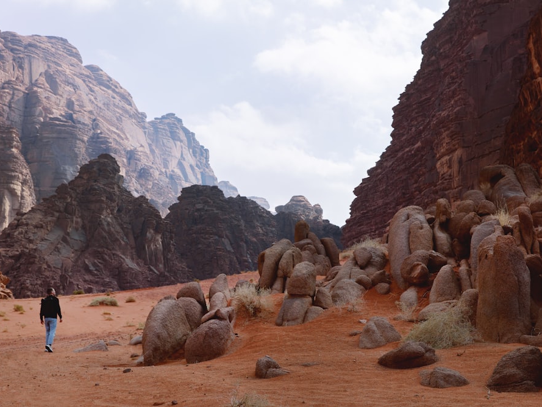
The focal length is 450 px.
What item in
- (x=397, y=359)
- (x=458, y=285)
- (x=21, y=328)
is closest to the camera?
(x=397, y=359)

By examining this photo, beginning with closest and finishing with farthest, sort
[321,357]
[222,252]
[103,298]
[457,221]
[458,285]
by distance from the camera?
1. [321,357]
2. [458,285]
3. [457,221]
4. [103,298]
5. [222,252]

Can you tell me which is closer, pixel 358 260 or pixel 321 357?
pixel 321 357

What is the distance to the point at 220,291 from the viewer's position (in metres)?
14.7

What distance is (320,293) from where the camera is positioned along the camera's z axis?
496 inches

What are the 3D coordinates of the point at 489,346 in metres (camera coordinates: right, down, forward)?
(3.66, 2.39, 7.38)

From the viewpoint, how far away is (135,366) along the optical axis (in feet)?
32.1

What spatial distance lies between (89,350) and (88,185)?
58.0 metres

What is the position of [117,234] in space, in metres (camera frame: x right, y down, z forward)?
(-22.03, 4.40, 64.45)

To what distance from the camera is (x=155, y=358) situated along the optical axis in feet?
32.0

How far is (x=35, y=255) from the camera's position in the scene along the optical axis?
2020 inches

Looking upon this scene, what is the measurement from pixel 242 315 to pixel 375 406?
8175 millimetres

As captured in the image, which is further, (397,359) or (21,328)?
(21,328)

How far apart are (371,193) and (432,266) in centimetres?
5693

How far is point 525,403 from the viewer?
4629 millimetres

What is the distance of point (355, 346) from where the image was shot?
885 cm

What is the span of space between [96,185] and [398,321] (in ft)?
203

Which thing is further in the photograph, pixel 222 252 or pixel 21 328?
pixel 222 252

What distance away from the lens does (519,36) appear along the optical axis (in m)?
45.0

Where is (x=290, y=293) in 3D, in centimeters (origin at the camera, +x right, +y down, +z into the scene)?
(55, 251, 1246)

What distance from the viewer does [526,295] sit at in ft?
26.2

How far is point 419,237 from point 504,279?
5.56 metres

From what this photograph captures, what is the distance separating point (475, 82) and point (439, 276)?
43085 millimetres
